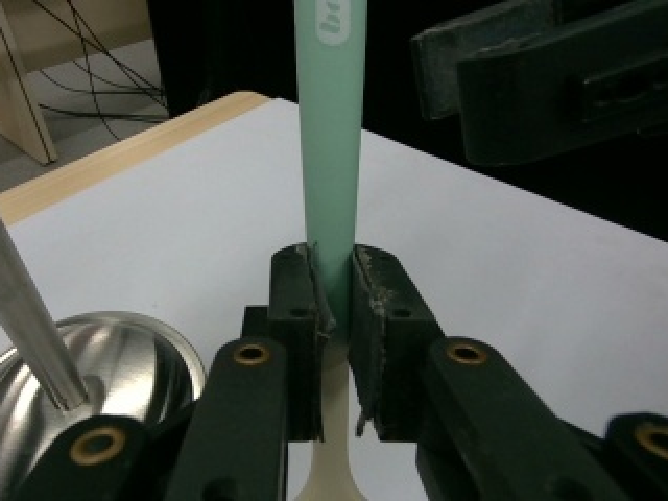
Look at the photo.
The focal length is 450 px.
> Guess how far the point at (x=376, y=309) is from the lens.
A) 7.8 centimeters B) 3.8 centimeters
A
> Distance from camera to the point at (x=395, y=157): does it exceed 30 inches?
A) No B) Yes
A
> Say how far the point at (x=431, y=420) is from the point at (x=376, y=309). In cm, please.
1.9 centimeters
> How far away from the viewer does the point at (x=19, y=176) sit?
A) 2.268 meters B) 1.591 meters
B
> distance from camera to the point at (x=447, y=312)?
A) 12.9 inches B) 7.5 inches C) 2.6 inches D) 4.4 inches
A
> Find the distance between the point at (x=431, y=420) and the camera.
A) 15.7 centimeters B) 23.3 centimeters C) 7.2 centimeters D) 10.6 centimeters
C
